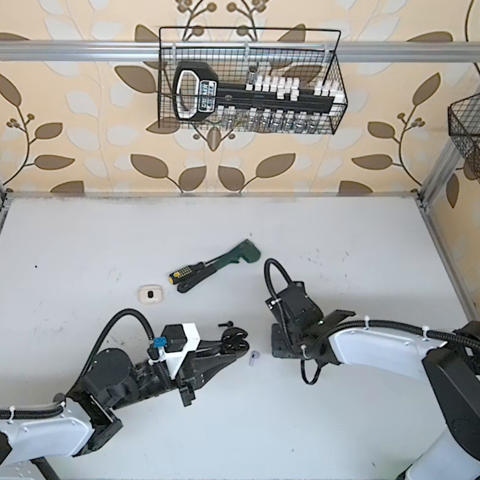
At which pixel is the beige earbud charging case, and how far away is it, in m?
(147, 294), 1.004 m
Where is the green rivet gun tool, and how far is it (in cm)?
(186, 277), 104.1 cm
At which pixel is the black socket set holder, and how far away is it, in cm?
(198, 93), 84.9 cm
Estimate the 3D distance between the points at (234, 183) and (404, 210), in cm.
45.8
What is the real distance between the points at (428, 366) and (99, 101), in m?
0.85
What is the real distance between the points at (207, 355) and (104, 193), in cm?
65.7
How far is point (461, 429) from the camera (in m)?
0.48
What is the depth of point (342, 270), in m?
1.08
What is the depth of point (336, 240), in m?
1.12
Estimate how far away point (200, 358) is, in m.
0.74
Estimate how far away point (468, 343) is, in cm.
52.2
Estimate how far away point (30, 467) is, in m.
0.65
